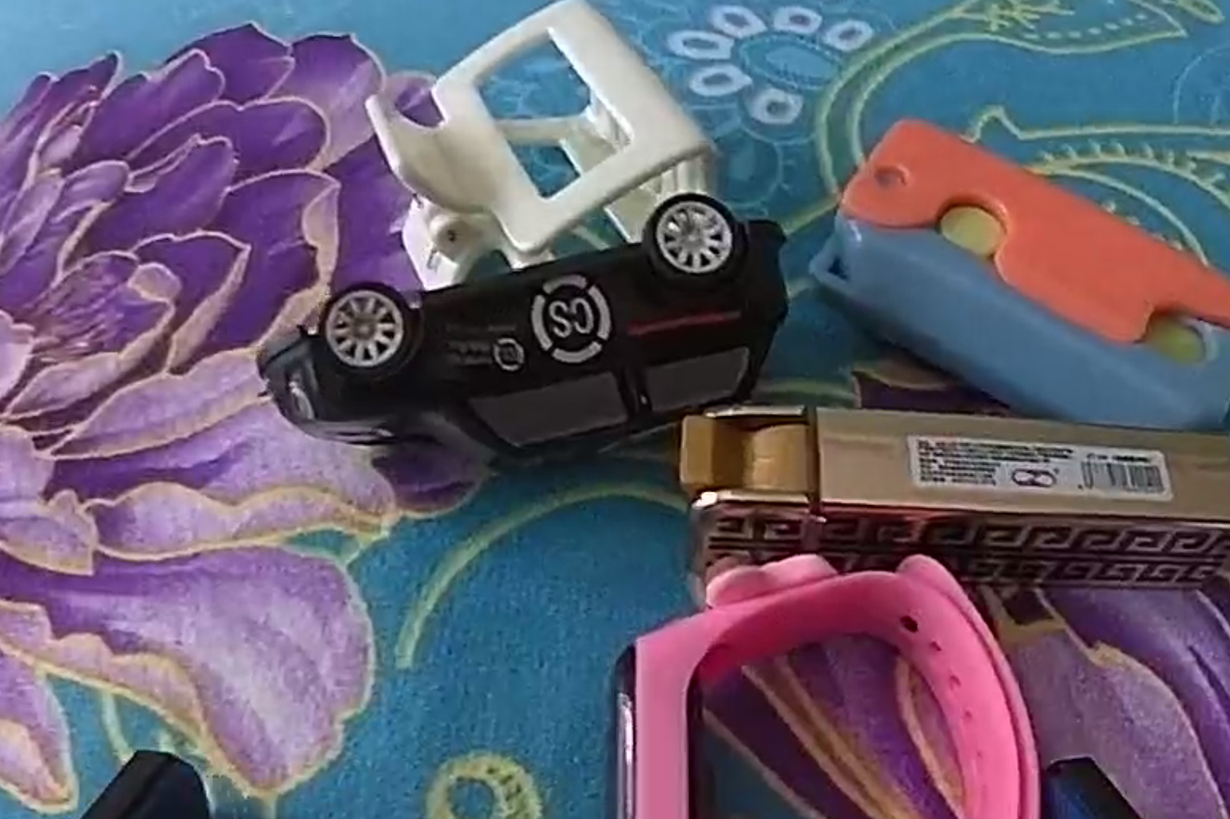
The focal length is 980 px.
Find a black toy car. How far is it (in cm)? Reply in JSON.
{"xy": [565, 354], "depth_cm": 12.5}
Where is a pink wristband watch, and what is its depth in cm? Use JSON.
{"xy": [759, 613], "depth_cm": 11.5}
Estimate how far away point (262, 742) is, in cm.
12.1
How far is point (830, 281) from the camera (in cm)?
15.0
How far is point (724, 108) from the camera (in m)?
0.189
